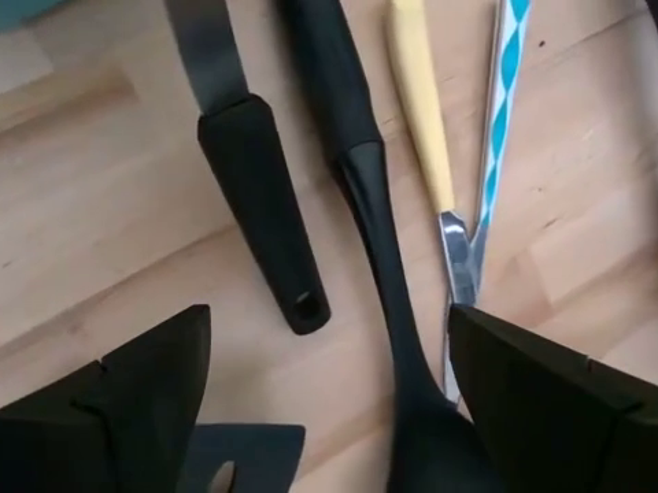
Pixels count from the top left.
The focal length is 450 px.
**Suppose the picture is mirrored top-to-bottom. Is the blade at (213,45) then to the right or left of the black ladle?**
left

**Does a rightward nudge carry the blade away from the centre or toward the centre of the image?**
toward the centre

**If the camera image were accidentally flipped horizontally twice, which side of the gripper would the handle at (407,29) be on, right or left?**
right

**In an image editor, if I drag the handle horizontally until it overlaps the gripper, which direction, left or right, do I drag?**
left

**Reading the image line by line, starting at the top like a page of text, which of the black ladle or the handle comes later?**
the black ladle

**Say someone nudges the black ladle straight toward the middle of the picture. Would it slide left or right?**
left

